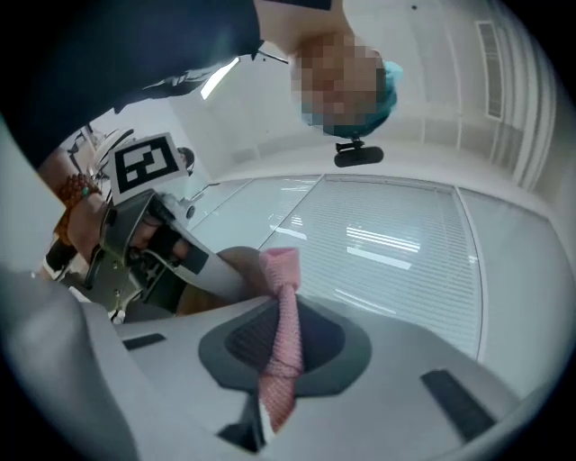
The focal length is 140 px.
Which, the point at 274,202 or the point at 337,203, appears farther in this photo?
the point at 274,202

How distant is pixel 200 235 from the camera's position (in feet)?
3.919

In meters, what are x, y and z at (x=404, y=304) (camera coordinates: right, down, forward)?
(0.403, 0.262, 0.349)

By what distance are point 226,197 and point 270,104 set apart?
5.203 feet

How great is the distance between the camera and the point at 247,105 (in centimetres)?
178.9

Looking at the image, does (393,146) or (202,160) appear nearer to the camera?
(393,146)

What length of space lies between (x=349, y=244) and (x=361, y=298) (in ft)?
0.841

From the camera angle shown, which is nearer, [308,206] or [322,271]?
[322,271]

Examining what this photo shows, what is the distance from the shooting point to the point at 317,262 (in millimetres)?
603

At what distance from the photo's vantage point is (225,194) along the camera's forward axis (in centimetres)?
182.9

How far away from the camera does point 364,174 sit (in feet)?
3.190

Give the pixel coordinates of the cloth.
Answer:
(281,347)

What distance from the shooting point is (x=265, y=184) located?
155.6 centimetres

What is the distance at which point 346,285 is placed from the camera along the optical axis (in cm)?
48.3

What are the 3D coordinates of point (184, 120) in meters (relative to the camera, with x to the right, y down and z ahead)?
(-2.730, -2.856, 2.445)

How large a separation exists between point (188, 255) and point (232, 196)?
1732 mm

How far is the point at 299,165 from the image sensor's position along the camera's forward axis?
1619 millimetres

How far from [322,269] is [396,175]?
92.3cm
